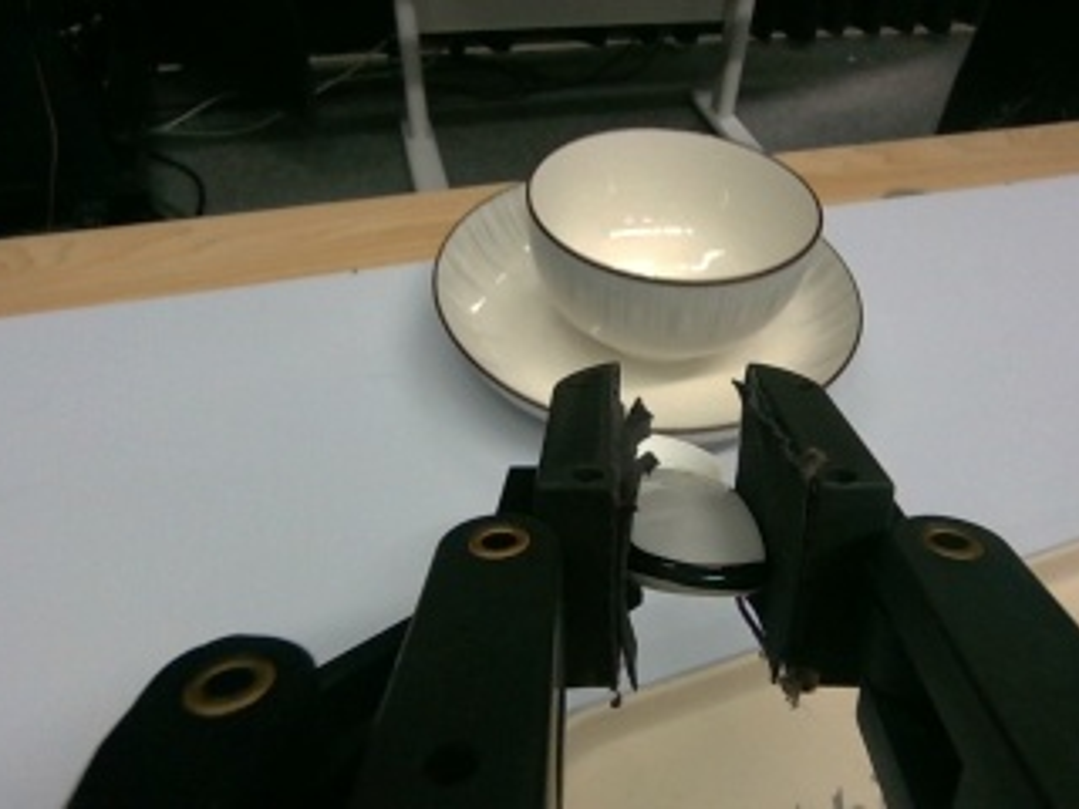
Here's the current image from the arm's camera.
Tell me if the bowl near (676, 230) would slide into a 5 cm opening without touching the sides. Return a boolean.
False
If I'm looking through this camera, how far away is the bowl near (676, 230) (centimeters)? Digits only.
33
Along the viewing direction, how far away is the saucer near (527, 348) (centimeters)? Digits only.
31
